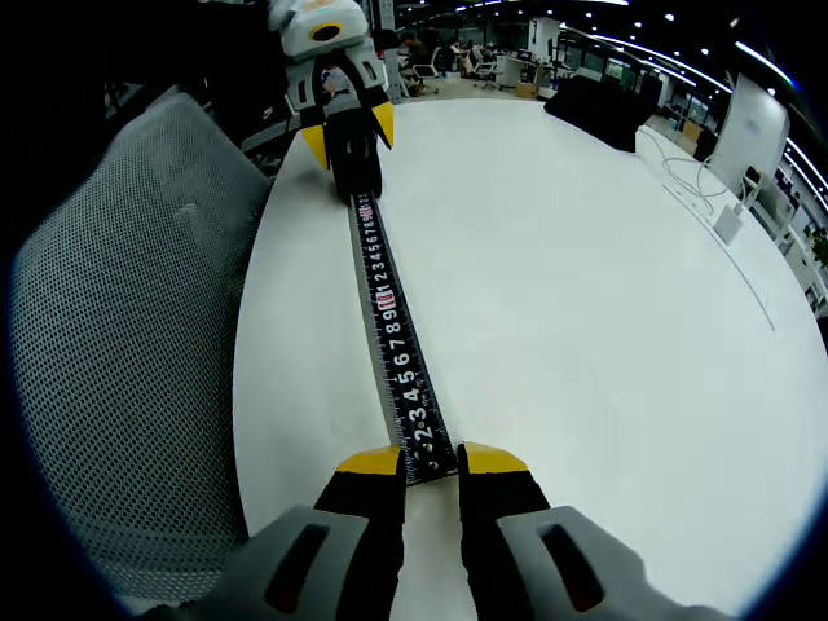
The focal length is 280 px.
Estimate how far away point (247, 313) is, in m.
0.18
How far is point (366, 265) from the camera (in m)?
0.18
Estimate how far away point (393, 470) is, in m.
0.09
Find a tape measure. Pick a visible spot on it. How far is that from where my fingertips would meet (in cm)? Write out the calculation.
Where the fingertips would meet: pixel (432, 444), depth ≈ 12.5 cm
Tape measure: pixel (404, 384), depth ≈ 13.4 cm
Forward = object depth - fingertip depth = 13.4 - 12.5 = 0.9 cm
Right of the fingertips ≈ -1.4 cm
Down from the fingertips ≈ -2.9 cm
Total distance = √(forward² + right² + down²) = √(0.9² + (-1.4)² + (-2.9)²) = 3.3 cm
